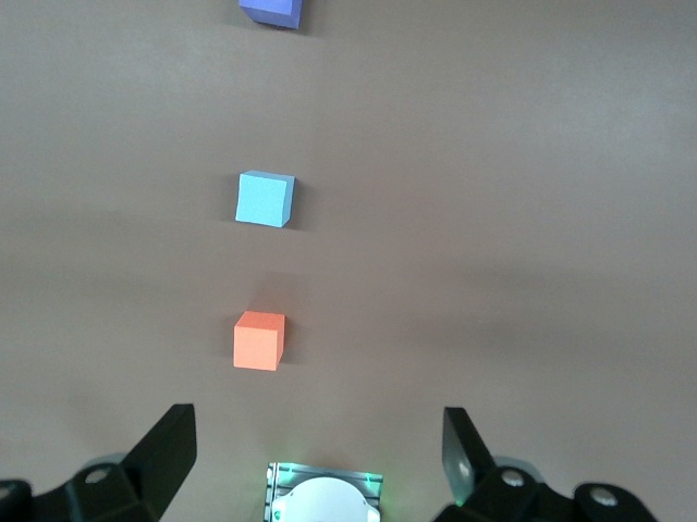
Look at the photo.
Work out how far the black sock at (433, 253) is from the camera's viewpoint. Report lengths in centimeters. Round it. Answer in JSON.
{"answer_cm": null}
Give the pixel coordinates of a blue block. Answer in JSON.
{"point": [265, 199]}
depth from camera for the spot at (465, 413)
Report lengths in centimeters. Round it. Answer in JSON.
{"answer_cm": 14}
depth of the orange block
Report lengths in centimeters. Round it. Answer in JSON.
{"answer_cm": 58}
